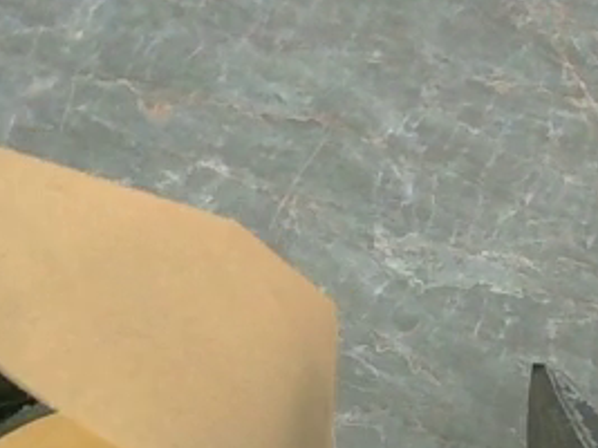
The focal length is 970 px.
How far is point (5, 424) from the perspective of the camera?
14.8 cm

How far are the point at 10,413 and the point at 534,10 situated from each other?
596 millimetres

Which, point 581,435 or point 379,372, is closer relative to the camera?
point 581,435

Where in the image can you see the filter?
[95, 276]

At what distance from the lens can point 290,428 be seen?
0.391 feet

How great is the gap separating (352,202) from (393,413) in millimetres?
139

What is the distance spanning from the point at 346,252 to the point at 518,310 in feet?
0.36

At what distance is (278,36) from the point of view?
2.208 feet

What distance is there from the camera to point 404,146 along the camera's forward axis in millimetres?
628

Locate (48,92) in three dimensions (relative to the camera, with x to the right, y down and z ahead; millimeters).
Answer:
(-158, -83, 657)

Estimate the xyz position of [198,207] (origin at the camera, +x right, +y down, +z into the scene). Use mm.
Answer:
(-60, -10, 614)

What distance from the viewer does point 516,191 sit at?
610 mm

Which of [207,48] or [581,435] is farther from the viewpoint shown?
[207,48]

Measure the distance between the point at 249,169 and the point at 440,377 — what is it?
0.593 feet

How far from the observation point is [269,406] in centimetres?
12.5

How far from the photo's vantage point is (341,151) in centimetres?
62.8

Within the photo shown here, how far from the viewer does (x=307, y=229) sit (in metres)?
0.60
